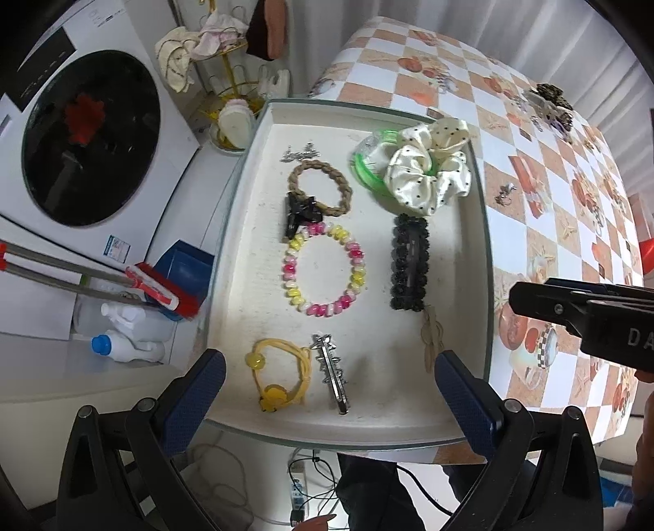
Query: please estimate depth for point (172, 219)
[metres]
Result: 0.804 metres
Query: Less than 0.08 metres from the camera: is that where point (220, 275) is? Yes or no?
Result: No
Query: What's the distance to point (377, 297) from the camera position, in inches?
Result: 7.7 inches
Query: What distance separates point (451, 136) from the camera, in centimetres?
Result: 17.6 centimetres
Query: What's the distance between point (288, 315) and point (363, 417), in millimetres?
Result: 101 millimetres
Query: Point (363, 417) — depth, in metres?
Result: 0.176 metres
